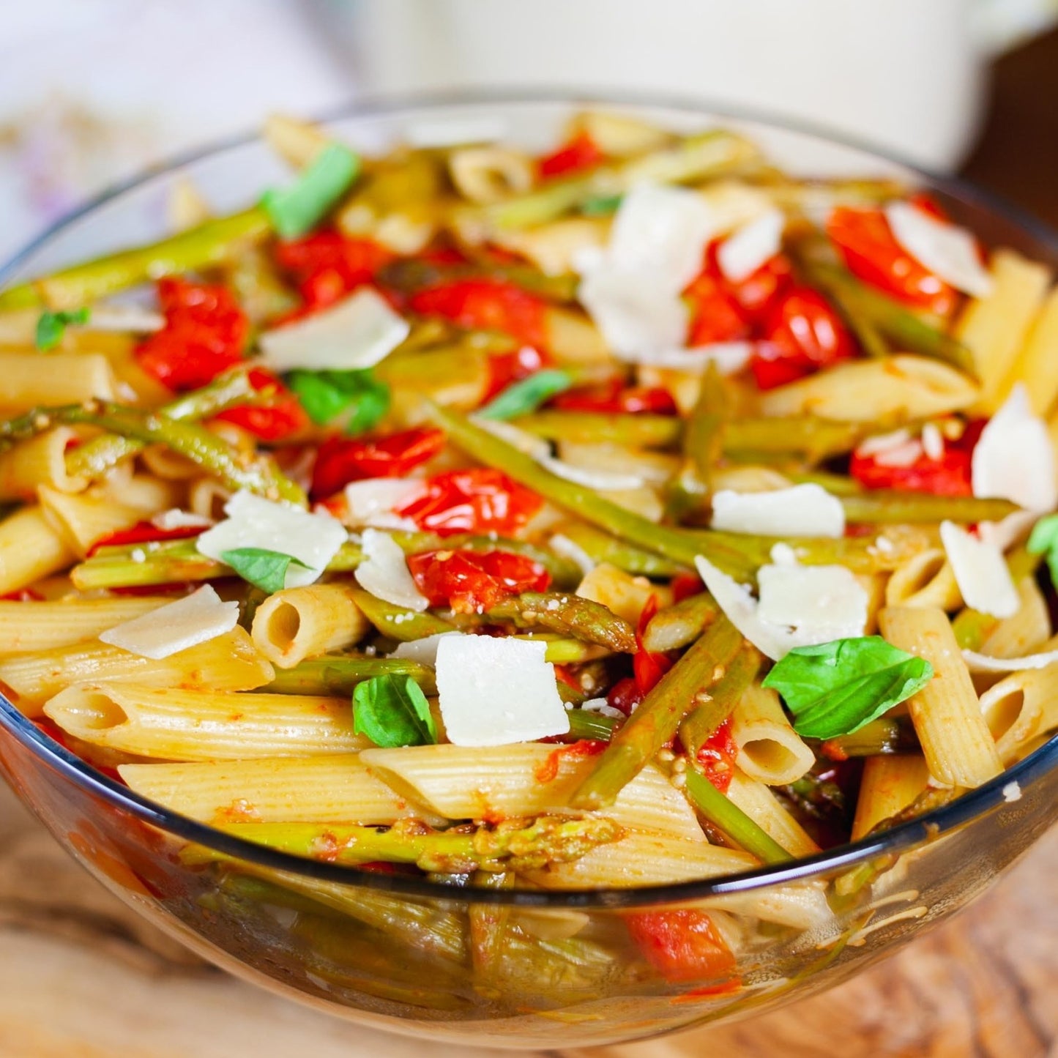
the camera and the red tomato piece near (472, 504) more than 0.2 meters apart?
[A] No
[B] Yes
[B]
